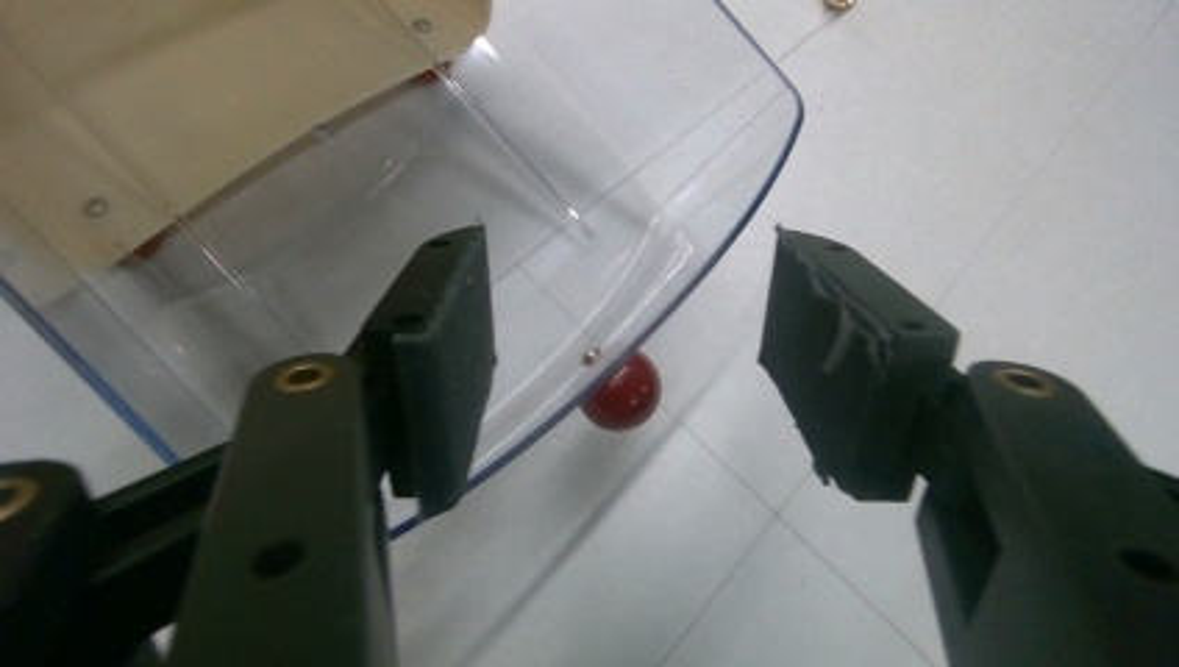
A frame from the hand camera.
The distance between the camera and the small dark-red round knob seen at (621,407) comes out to 0.121 meters.
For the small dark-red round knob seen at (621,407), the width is 0.016 meters.
